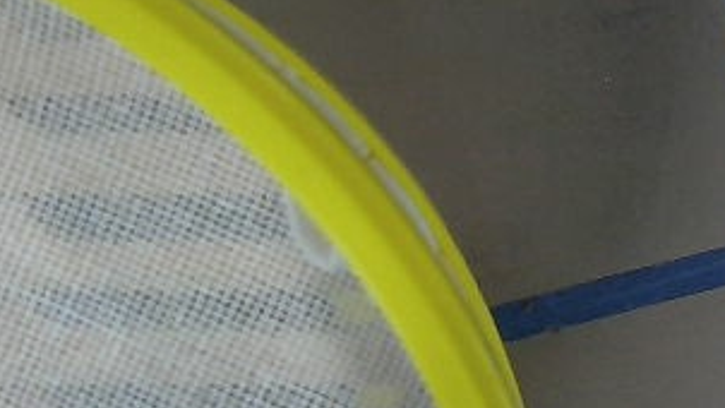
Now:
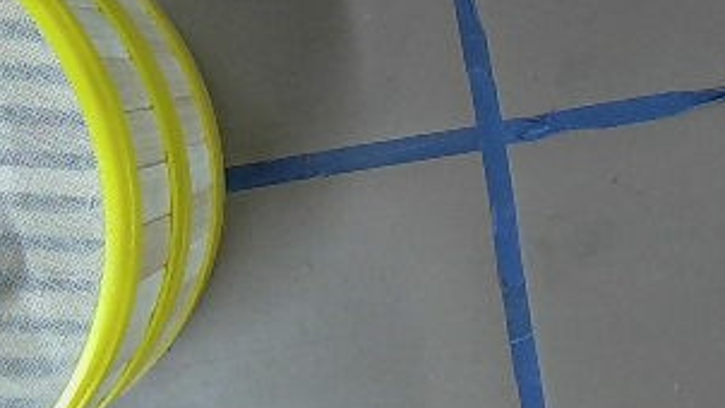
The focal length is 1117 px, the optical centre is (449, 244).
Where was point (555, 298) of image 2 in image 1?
out of view
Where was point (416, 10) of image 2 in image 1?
[681, 65]
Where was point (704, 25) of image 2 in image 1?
out of view
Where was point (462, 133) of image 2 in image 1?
out of view
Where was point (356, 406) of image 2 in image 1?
out of view
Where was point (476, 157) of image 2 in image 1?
out of view
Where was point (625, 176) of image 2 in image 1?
out of view
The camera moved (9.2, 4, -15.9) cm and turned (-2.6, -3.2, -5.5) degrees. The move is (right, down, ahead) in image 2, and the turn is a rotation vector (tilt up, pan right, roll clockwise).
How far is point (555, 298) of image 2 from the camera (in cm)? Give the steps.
Same point in image 1: out of view, so can't triangulate
Depth ≈ 45.3 cm
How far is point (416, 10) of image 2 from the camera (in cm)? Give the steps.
Same point in image 1: (681, 65)
Lens distortion: small
Without the rotation = (681, 65) rotated by (2.6, 3.2, 5.5) degrees = (768, 37)
Shift in x = 768 − 416 = 352 px
Pixels from centre = 768 − 449 = 319 px
Depth = (focal length × move right − pixels from centre × move ahead) ÷ shift = (1117 × 9.2 − 319 × (-15.9)) ÷ 352 = (10276.4 − (-5072.1)) ÷ 352 = 15348.5 ÷ 352 = 43.6 cm
